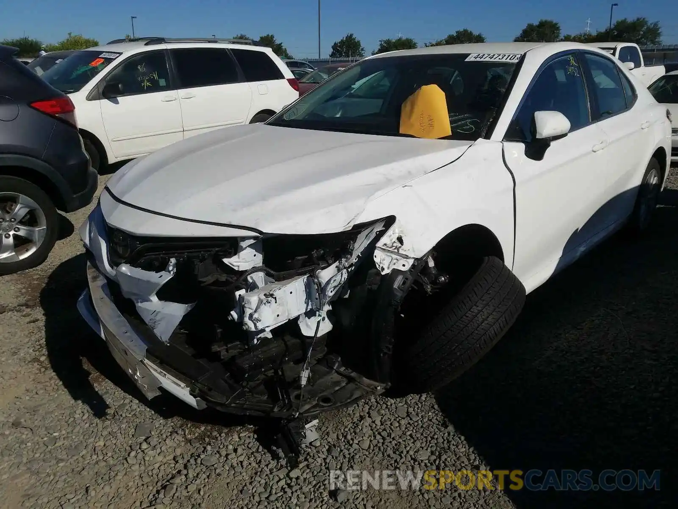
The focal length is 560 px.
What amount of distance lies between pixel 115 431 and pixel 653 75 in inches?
554

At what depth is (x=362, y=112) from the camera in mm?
3520

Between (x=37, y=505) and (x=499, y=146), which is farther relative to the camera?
(x=499, y=146)

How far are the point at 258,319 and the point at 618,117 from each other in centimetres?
313

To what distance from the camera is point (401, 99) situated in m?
3.44

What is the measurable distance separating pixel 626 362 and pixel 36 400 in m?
3.17

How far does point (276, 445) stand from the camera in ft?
8.39

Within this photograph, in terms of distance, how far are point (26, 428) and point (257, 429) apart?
1.11 meters

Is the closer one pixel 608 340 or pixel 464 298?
pixel 464 298

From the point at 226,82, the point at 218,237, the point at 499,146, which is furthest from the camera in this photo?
the point at 226,82

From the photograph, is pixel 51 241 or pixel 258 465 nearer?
pixel 258 465

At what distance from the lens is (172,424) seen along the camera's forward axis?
2.73m

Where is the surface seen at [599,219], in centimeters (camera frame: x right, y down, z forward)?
(177, -24, 381)

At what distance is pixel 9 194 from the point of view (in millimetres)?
4262

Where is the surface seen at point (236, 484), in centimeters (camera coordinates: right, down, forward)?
(-43, 97, 236)

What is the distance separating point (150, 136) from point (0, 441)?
5.44 m

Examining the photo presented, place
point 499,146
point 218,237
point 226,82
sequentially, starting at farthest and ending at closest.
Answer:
point 226,82 → point 499,146 → point 218,237

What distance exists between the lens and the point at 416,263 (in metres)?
2.34

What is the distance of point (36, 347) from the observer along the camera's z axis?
3371 mm

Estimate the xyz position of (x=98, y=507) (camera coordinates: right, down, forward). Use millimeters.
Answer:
(-964, 1010, 2248)

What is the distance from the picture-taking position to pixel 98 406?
288 cm

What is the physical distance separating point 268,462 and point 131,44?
22.8 ft

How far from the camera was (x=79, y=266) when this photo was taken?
4488mm
